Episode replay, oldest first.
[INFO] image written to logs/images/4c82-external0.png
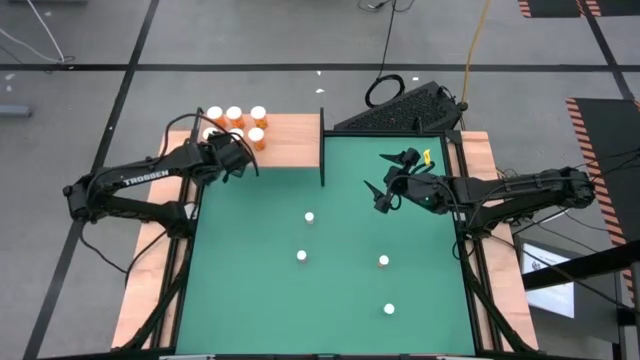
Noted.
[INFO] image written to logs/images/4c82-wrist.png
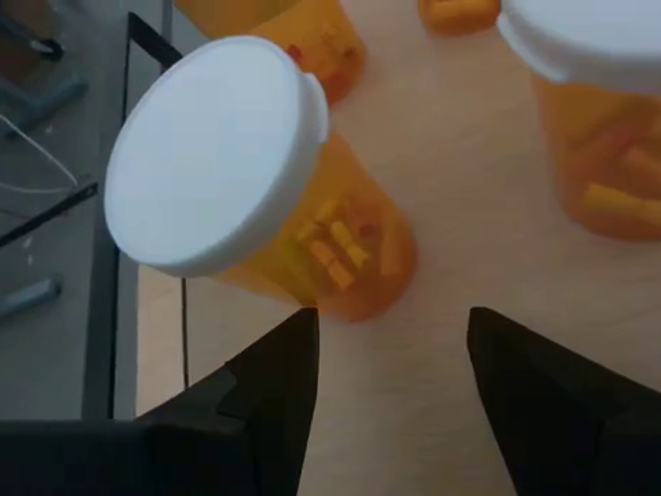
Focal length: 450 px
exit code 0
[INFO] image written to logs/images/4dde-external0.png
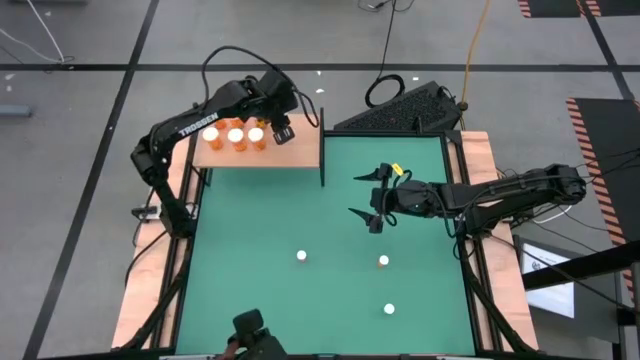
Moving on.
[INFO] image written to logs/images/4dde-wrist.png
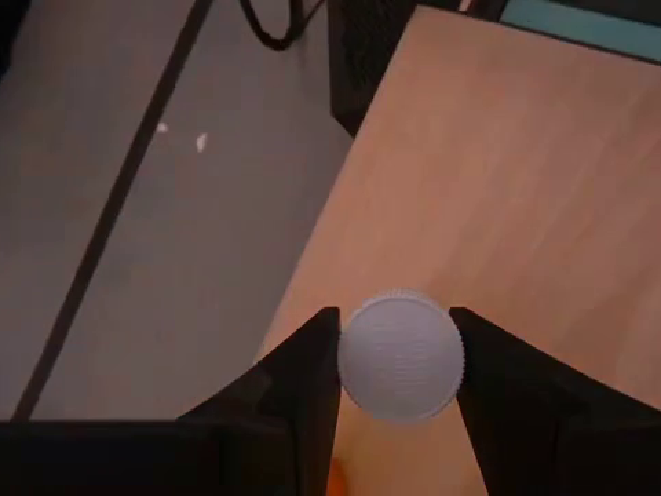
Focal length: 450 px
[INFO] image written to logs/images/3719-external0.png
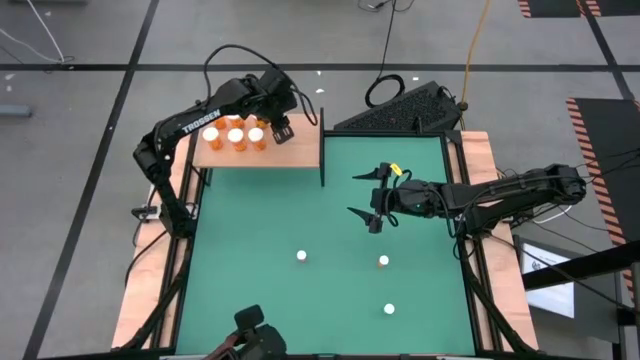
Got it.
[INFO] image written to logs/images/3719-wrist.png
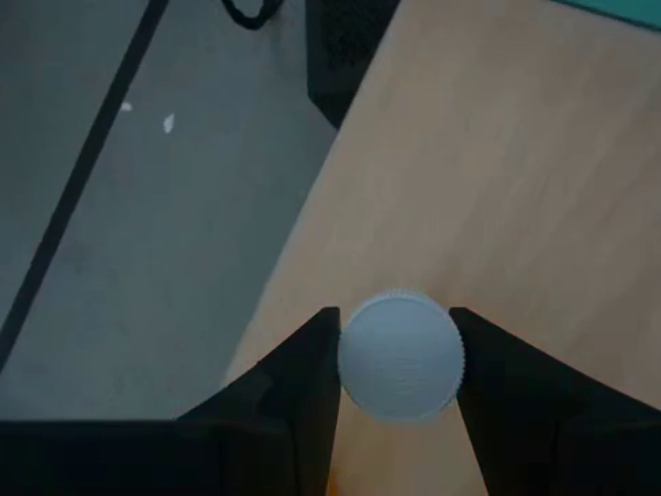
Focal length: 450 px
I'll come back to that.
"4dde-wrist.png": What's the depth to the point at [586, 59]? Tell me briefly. Maybe 0.151 m.
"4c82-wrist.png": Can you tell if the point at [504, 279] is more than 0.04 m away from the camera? Yep
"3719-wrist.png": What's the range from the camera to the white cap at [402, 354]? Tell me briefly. Looks like 0.087 m.
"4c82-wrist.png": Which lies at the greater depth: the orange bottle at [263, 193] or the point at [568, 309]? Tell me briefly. The point at [568, 309], it's more distant.
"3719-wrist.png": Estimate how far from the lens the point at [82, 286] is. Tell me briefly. Roughly 1.498 m from the viewpoint.
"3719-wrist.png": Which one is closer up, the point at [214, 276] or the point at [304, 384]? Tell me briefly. It's the point at [304, 384].
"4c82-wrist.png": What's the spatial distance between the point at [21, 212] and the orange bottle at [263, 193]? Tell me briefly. That's roughly 2.752 m.
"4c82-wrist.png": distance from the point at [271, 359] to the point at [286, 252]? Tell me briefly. It comes to 0.020 m.
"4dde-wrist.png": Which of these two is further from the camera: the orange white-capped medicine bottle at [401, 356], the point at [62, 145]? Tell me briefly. Probably the point at [62, 145].
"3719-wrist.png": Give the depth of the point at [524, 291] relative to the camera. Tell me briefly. I'd say 0.138 m.
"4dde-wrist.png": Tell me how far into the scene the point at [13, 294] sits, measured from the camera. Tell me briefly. I'd estimate 1.746 m.
